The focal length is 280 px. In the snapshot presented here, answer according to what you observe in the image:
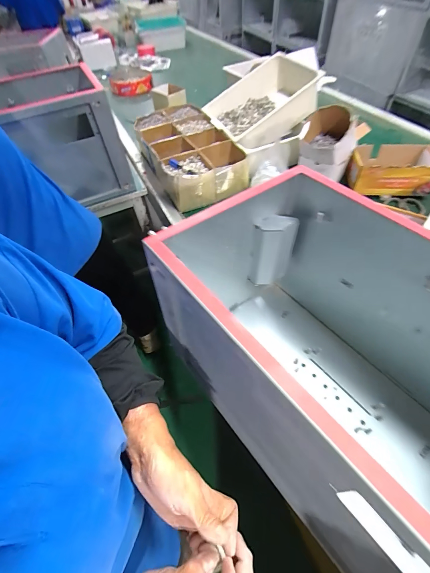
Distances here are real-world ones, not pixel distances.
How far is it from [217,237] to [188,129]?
2.193 feet

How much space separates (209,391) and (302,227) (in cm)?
34.8

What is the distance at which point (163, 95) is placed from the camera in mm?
1181

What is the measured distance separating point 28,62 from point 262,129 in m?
0.976

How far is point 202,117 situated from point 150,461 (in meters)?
1.095

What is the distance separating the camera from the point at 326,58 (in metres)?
1.765

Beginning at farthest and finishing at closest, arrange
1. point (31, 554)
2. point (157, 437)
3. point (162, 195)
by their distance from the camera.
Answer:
point (162, 195), point (157, 437), point (31, 554)

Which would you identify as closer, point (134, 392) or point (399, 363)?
point (134, 392)

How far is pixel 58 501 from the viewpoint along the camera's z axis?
195 mm

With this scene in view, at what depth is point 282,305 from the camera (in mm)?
665

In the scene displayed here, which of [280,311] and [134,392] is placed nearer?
[134,392]

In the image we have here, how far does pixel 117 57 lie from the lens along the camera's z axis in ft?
5.799

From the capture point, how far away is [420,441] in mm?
487

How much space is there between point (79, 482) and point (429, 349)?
1.712 ft

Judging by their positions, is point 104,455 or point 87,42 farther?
point 87,42

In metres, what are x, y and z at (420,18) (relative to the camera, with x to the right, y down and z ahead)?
(0.916, -1.196, 1.254)

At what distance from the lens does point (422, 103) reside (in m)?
1.284

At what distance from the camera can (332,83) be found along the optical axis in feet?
4.623

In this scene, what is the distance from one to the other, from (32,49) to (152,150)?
0.717 metres

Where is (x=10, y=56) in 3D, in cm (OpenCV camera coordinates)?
(-81.1, -91.1, 111.6)

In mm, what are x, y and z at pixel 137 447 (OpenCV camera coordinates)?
(-82, 169, 296)

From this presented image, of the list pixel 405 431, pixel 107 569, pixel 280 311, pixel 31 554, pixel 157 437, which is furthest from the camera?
pixel 280 311

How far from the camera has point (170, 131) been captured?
104.3 cm
